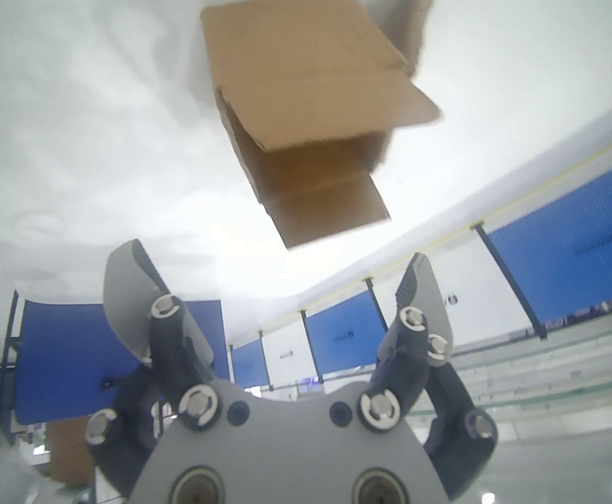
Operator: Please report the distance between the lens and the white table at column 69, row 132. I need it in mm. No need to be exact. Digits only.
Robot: 153
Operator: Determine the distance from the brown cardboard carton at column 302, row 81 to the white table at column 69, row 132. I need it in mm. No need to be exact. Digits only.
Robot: 179
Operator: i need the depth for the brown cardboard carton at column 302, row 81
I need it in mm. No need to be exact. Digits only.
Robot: 94
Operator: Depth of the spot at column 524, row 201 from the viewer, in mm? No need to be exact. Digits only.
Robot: 2448
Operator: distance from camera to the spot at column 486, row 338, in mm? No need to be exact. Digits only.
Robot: 2514
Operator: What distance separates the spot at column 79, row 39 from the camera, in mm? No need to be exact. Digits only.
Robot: 111
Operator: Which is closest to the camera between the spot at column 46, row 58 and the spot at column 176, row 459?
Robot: spot at column 176, row 459
